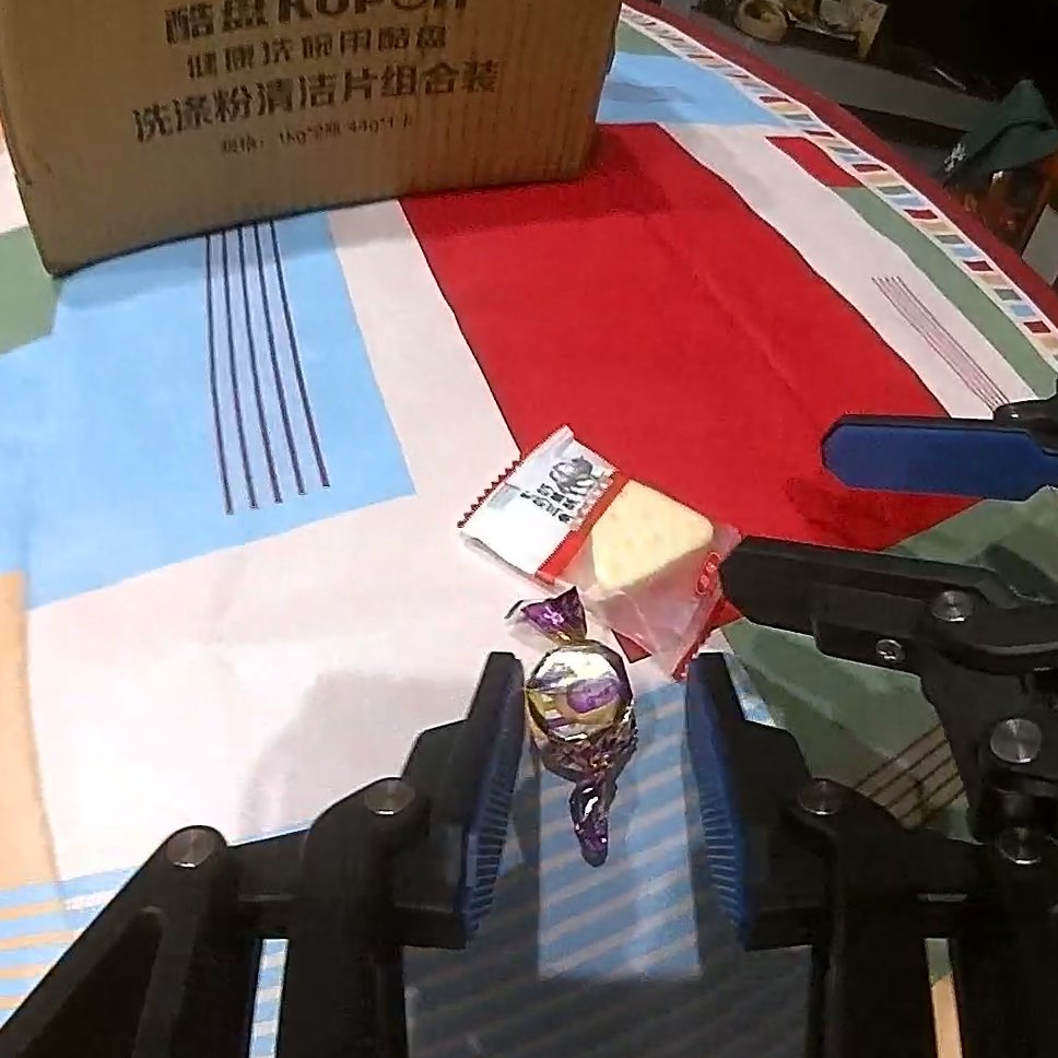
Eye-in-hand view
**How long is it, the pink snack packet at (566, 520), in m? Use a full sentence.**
At full length, the pink snack packet at (566, 520) measures close to 0.062 m.

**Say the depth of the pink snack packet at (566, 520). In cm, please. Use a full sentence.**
Looking through the camera, the pink snack packet at (566, 520) is about 16.1 cm away.

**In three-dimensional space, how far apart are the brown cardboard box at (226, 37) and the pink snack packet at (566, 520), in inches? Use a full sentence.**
The brown cardboard box at (226, 37) and the pink snack packet at (566, 520) are 7.5 in apart.

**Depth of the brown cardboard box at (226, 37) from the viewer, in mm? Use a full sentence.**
Relative to the camera, the brown cardboard box at (226, 37) sits at a depth of 153 mm.

